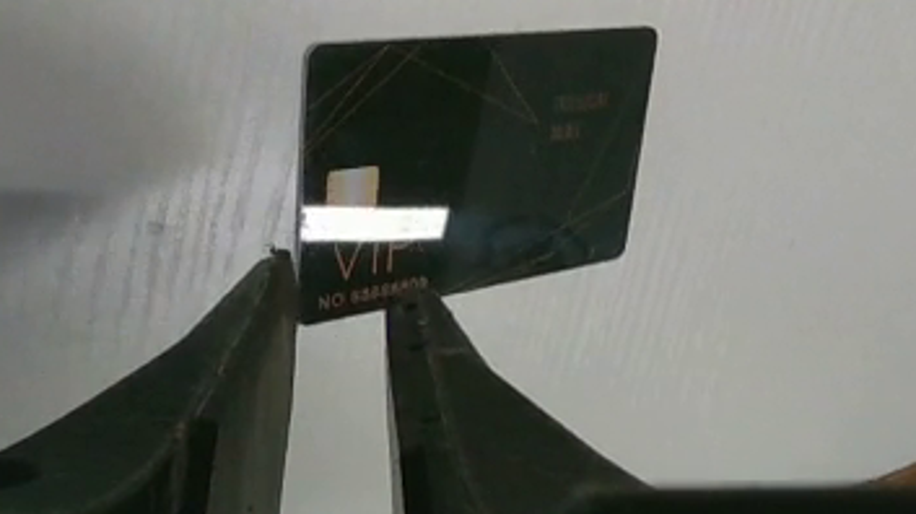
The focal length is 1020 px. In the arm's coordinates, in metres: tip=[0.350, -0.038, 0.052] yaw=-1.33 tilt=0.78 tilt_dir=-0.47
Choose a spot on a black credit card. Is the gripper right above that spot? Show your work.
Black credit card: at (465, 162)
Going straight down, the gripper lands at: (237, 237)
Error right in the image: about 0.049 m
Error up in the image: about 0.006 m
Image right, in the arm's axes = (cos(yaw), sin(yaw)) = (cos(-1.33), sin(-1.33)) = (0.238, -0.971)
Image up, in the arm's axes = (-sin(yaw), cos(yaw)) = (0.971, 0.238)
Move = error right * image right + error up * image up = 0.049 * (0.238, -0.971) + 0.006 * (0.971, 0.238) = (0.017, -0.046) m
Goal = tip + move = (0.350, -0.038) + (0.017, -0.046) = (0.367, -0.084) m
Length of the move = sqrt(0.017^2 + (-0.046)^2) = 0.049 m
Lined up (within 0.02 m)? 0.049 >= 0.02, so no
